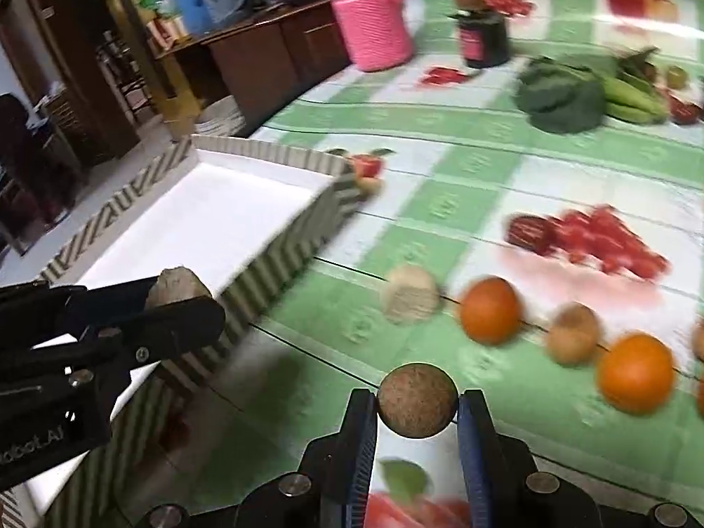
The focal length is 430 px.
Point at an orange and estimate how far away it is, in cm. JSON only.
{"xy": [638, 367], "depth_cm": 14.8}
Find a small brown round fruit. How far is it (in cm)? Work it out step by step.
Location: (575, 329)
Edge pixels: (561, 365), (585, 306)
Apparent size = √((585 − 561)² + (365 − 306)²) = 64 px
True size ≈ 2.7 cm
Distance = focal length × true size / apparent size = 430 × 2.7 / 64 = 18.1 cm
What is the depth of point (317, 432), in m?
0.19
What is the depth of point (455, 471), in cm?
16.6
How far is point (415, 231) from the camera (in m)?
0.27
